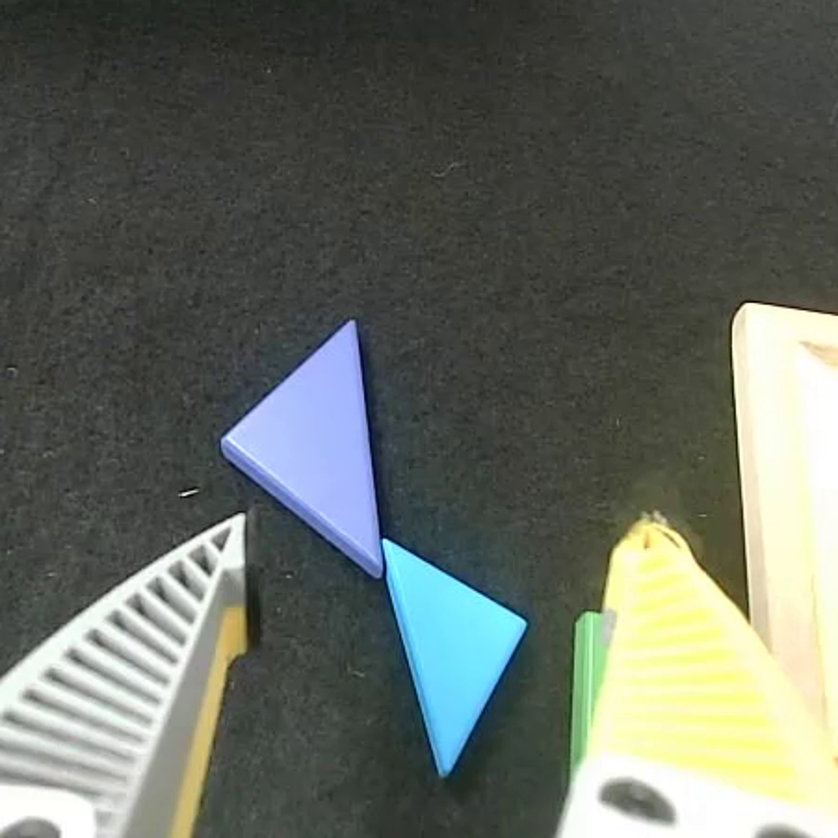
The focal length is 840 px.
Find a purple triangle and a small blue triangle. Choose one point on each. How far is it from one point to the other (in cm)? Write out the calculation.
Purple triangle: pixel (316, 446), depth ~ 19.5 cm
Small blue triangle: pixel (450, 647), depth ~ 17.2 cm
Difference in the image plane ~ 4.7 cm
Depth difference = 19.5 - 17.2 = 2.3 cm
Distance = sqrt(difference in the image plane**2 + depth difference**2) = sqrt(4.7**2 + 2.3**2) = 5.2 cm
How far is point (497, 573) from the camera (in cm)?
18.7
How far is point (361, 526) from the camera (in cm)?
18.6
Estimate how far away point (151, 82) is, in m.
0.270
